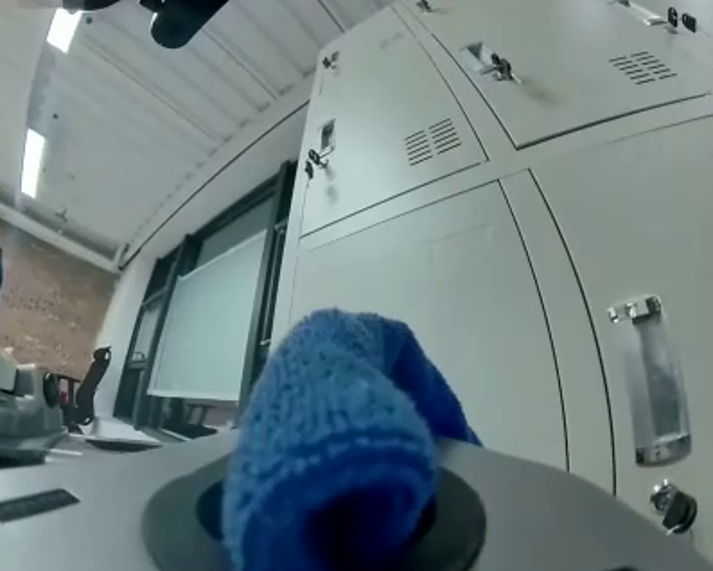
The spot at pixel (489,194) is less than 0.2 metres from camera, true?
no
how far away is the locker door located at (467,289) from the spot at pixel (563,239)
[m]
Straight line: 0.09 metres.
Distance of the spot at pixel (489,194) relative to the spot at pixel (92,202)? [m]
Roughly 4.16 metres in a straight line.
